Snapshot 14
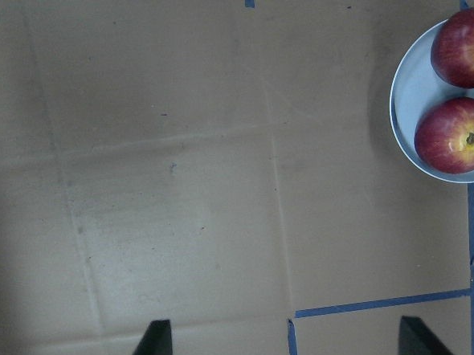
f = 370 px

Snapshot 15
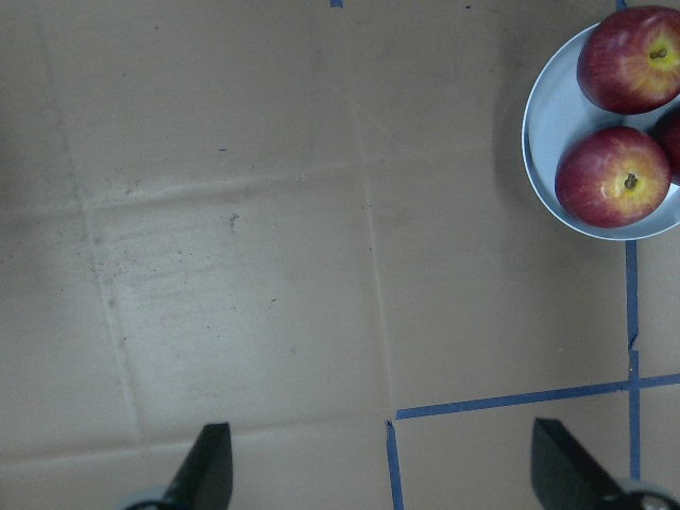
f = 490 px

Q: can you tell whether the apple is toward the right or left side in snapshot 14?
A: right
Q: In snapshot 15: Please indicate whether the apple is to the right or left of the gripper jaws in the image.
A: right
